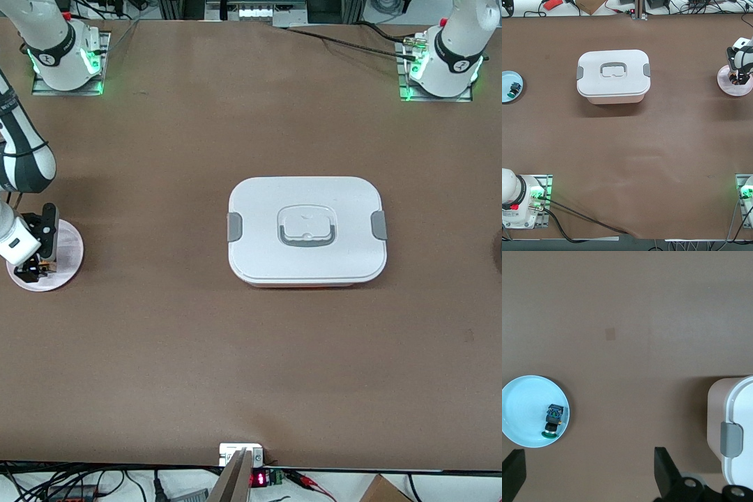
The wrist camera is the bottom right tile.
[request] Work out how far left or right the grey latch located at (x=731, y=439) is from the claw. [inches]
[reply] Right 9.5 in.
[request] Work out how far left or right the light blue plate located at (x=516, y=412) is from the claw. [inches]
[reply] Left 8.5 in.
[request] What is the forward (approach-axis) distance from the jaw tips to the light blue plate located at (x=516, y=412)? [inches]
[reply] 15.1 in.
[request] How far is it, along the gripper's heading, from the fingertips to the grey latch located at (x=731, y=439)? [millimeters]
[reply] 227 mm.
